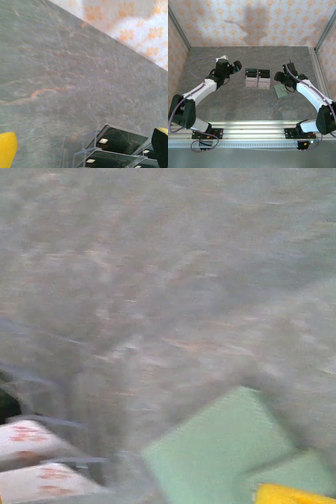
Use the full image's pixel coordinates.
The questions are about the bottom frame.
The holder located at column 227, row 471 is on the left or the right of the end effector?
Confirmed: right.

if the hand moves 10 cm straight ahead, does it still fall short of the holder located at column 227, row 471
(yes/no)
No

